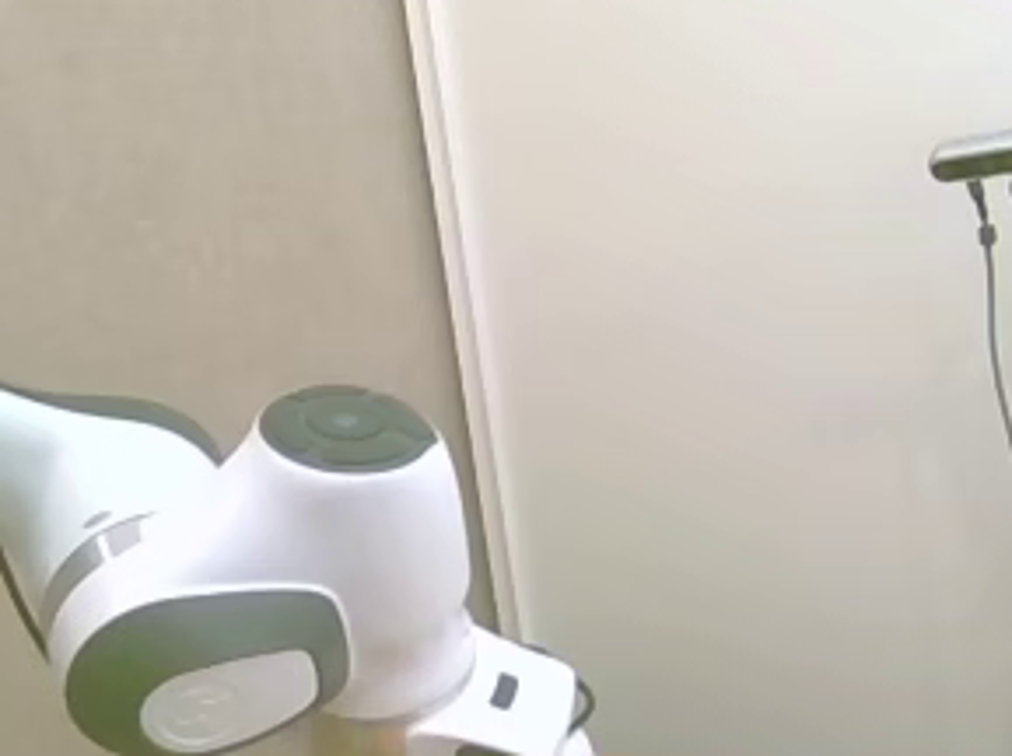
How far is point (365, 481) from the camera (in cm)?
53.0
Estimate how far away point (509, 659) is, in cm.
65.1
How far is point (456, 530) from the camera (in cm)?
57.2
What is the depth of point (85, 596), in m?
0.528
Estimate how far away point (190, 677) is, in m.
0.522
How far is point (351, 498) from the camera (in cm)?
53.0
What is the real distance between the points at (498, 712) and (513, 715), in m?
0.007
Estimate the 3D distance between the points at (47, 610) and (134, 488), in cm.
6.0
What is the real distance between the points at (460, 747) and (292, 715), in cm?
9.0
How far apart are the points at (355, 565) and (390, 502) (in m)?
0.030
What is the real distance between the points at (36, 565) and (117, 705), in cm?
8.7
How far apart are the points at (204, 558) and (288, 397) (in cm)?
7.8
